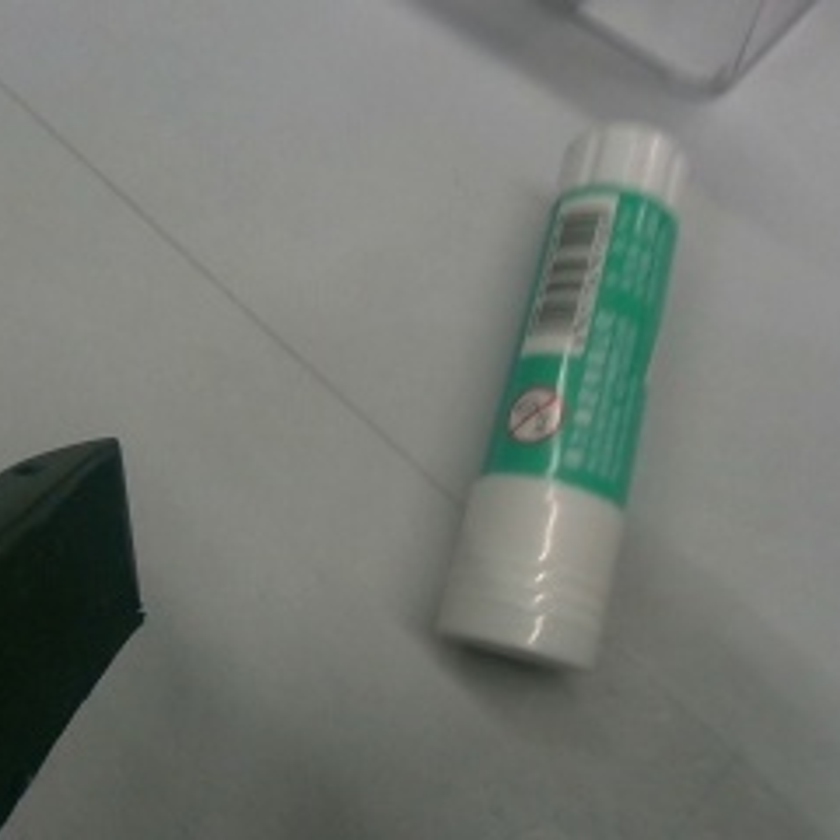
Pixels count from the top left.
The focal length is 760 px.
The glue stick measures twenty-two millimetres across.
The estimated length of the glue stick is ninety-eight millimetres.
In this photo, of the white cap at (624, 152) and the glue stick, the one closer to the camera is the glue stick.
